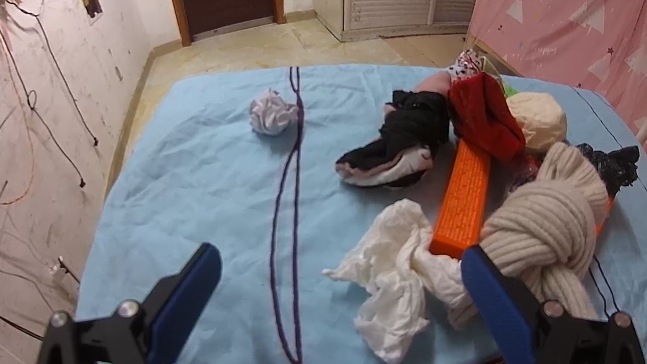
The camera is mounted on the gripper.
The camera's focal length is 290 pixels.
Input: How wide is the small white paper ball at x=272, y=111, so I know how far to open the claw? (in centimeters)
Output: Looks like 3.4 centimeters.
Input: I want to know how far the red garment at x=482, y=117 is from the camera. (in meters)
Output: Close to 0.151 meters.
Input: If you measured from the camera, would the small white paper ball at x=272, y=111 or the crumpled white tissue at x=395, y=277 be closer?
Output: That would be the crumpled white tissue.
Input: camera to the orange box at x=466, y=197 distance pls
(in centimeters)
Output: Around 15.1 centimeters.
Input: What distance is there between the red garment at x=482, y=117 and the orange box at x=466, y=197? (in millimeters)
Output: ~47 millimeters
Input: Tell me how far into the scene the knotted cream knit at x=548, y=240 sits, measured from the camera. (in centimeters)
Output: Roughly 9.9 centimeters.
